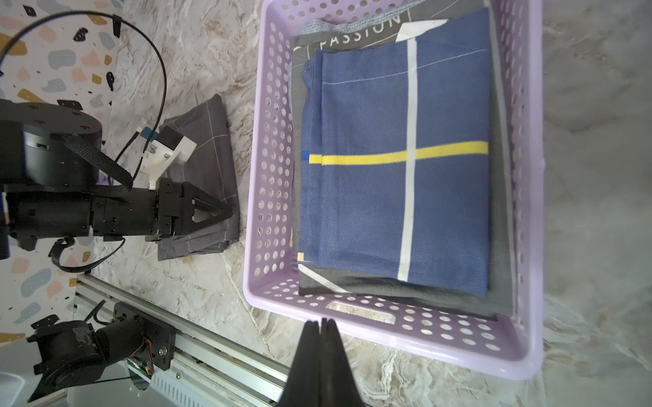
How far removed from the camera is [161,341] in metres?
0.42

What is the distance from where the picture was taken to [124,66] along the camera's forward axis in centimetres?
56.5

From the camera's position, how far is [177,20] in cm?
48.3

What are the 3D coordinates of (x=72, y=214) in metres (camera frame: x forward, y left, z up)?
(0.234, 0.255, -0.012)

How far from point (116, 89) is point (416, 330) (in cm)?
79.5

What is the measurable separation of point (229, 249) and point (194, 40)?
39.2 cm

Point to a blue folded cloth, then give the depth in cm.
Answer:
[398, 158], 20.9 cm

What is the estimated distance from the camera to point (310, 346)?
7.8 cm

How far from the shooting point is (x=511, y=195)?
0.17 metres

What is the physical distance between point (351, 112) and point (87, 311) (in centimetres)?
77.1

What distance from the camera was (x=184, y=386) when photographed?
396mm

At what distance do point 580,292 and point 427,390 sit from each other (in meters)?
0.17

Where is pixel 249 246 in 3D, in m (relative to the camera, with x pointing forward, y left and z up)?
(0.254, 0.080, -0.046)

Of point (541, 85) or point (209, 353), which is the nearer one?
point (541, 85)

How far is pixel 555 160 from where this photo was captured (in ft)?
0.70

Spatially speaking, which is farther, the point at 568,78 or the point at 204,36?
the point at 204,36

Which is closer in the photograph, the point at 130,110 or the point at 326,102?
the point at 326,102

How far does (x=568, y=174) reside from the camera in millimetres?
208
